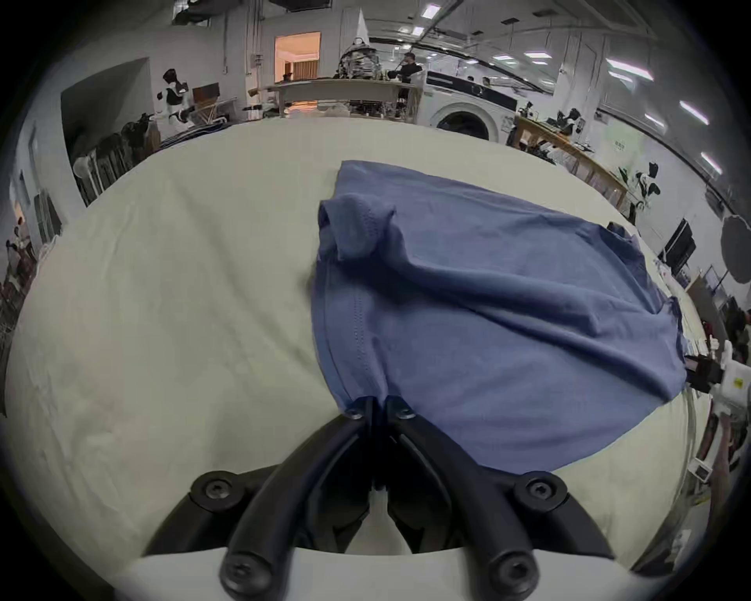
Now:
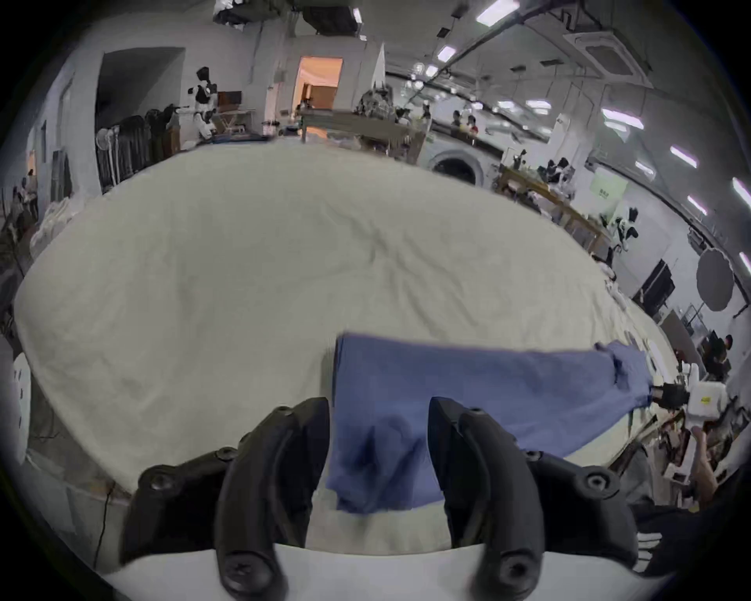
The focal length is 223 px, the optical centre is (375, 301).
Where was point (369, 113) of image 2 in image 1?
[352, 74]
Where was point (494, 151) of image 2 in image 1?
[507, 101]
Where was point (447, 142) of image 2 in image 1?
[450, 95]
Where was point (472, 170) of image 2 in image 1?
[484, 123]
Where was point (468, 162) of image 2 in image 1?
[478, 115]
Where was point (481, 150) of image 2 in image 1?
[491, 100]
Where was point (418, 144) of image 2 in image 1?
[416, 101]
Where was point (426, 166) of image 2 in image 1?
[428, 123]
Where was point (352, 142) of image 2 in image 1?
[340, 109]
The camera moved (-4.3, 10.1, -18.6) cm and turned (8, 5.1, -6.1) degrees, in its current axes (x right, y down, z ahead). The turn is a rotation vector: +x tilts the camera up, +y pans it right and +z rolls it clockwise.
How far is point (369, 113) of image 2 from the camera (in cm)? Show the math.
Same point in image 1: (352, 74)
Lens distortion: too large to triangulate
Depth ≈ 123.0 cm
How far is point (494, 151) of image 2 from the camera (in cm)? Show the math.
Same point in image 1: (507, 101)
Lens distortion: too large to triangulate
Depth ≈ 119.7 cm
